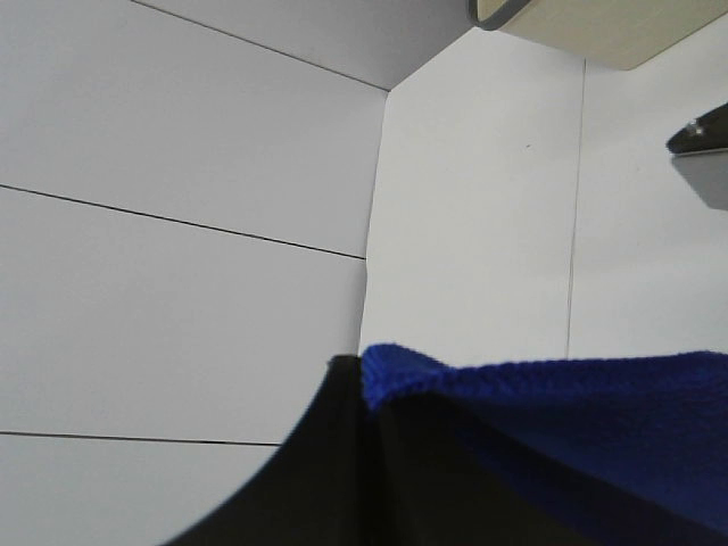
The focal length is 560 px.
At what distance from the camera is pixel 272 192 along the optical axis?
1.174 metres

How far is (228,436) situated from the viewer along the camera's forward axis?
108.4 centimetres

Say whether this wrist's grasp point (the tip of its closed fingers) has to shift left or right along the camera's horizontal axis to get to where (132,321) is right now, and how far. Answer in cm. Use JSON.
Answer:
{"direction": "left", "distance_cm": 42.2}

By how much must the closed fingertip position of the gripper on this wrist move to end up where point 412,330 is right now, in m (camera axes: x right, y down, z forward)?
(0.091, 0.117, 0.890)

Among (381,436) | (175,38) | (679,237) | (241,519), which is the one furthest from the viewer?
(175,38)

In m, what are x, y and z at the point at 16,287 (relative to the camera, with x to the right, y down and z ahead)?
(-0.591, 0.067, 0.969)

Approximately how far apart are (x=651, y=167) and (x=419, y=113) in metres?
0.583

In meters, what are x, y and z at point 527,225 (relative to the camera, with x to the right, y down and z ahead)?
(0.230, -0.031, 0.785)

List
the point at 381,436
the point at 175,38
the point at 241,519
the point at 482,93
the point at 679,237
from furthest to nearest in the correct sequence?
the point at 175,38, the point at 482,93, the point at 679,237, the point at 381,436, the point at 241,519

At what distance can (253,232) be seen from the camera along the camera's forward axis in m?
1.148

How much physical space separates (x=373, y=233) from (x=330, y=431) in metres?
1.142

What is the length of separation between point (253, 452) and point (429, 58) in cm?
95.4

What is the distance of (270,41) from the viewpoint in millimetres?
1197

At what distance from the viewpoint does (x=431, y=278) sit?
3.218 ft

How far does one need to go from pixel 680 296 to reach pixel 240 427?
32.46 inches

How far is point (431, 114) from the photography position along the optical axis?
1.090m

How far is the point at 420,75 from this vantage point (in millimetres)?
1166

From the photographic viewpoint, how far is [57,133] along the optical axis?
1020 mm

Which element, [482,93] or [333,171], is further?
[333,171]

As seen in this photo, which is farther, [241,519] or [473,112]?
[473,112]

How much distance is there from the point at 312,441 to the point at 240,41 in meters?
1.210

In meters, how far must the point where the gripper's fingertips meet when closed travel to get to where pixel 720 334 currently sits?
0.521

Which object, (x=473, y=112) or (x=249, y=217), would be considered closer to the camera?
(x=473, y=112)

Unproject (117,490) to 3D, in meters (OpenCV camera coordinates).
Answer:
(-0.430, 0.428, 0.999)

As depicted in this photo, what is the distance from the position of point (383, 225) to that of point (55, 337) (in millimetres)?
648

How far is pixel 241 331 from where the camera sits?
111.9 centimetres

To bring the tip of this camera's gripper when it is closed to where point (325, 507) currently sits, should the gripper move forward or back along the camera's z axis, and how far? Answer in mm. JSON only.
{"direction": "back", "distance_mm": 55}
